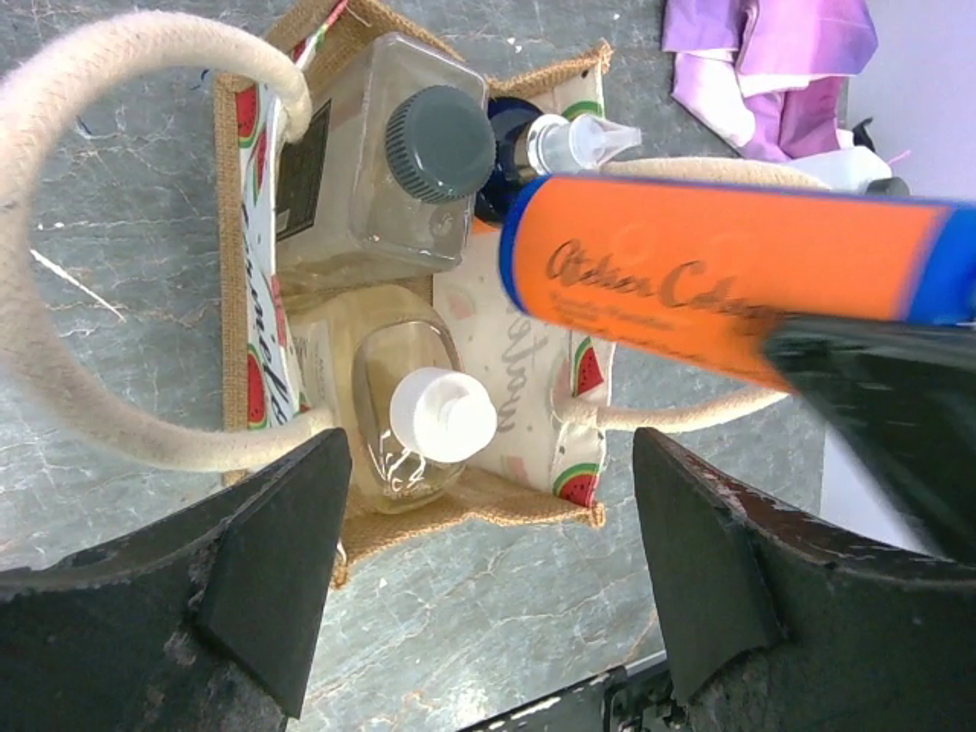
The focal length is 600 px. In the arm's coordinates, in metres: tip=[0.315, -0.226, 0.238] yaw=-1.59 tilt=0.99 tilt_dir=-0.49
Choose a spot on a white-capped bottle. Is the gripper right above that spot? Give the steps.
White-capped bottle: pixel (443, 415)
Spot straight below the gripper: (388, 418)
Gap right in the image ≈ 0.012 m
Gap up in the image ≈ 0.002 m
Image right, in the arm's axes = (cos(yaw), sin(yaw)) = (cos(-1.59), sin(-1.59)) = (-0.019, -1.000)
Image up, in the arm's axes = (-sin(yaw), cos(yaw)) = (1.000, -0.019)
Move = gap right · image right + gap up · image up = 0.012 · (-0.019, -1.000) + 0.002 · (1.000, -0.019) = (0.002, -0.012) m
New position = tip + move = (0.315, -0.226) + (0.002, -0.012) = (0.317, -0.238) m
Length of the move = √(0.002² + (-0.012)²) = 0.012 m
Lined up (within 0.02 m)? 0.012 < 0.02, so yes
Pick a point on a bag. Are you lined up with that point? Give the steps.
Bag: pixel (458, 500)
Spot straight below the gripper: (388, 418)
Gap right in the image ≈ 0.044 m
Gap up in the image ≈ -0.041 m
Image right, in the arm's axes = (cos(yaw), sin(yaw)) = (cos(-1.59), sin(-1.59)) = (-0.019, -1.000)
Image up, in the arm's axes = (-sin(yaw), cos(yaw)) = (1.000, -0.019)
Move = gap right · image right + gap up · image up = 0.044 · (-0.019, -1.000) + (-0.041) · (1.000, -0.019) = (-0.042, -0.043) m
New position = tip + move = (0.315, -0.226) + (-0.042, -0.043) = (0.273, -0.269) m
Length of the move = √((-0.042)² + (-0.043)²) = 0.060 m
Lined up (within 0.02 m)? 0.060 ≥ 0.02, so no
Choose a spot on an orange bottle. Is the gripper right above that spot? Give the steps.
Orange bottle: pixel (717, 282)
Spot straight below the gripper: (388, 418)
Gap right in the image ≈ 0.056 m
Gap up in the image ≈ 0.040 m
Image right, in the arm's axes = (cos(yaw), sin(yaw)) = (cos(-1.59), sin(-1.59)) = (-0.019, -1.000)
Image up, in the arm's axes = (-sin(yaw), cos(yaw)) = (1.000, -0.019)
Move = gap right · image right + gap up · image up = 0.056 · (-0.019, -1.000) + 0.040 · (1.000, -0.019) = (0.039, -0.057) m
New position = tip + move = (0.315, -0.226) + (0.039, -0.057) = (0.354, -0.283) m
Length of the move = √(0.039² + (-0.057)²) = 0.069 m
Lined up (within 0.02 m)? 0.069 ≥ 0.02, so no
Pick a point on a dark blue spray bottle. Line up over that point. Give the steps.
Dark blue spray bottle: pixel (572, 145)
Spot straight below the gripper: (388, 418)
Gap right in the image ≈ 0.069 m
Gap up in the image ≈ 0.097 m
Image right, in the arm's axes = (cos(yaw), sin(yaw)) = (cos(-1.59), sin(-1.59)) = (-0.019, -1.000)
Image up, in the arm's axes = (-sin(yaw), cos(yaw)) = (1.000, -0.019)
Move = gap right · image right + gap up · image up = 0.069 · (-0.019, -1.000) + 0.097 · (1.000, -0.019) = (0.096, -0.071) m
New position = tip + move = (0.315, -0.226) + (0.096, -0.071) = (0.411, -0.297) m
Length of the move = √(0.096² + (-0.071)²) = 0.119 m
Lined up already (within 0.02 m)? 0.119 ≥ 0.02, so no
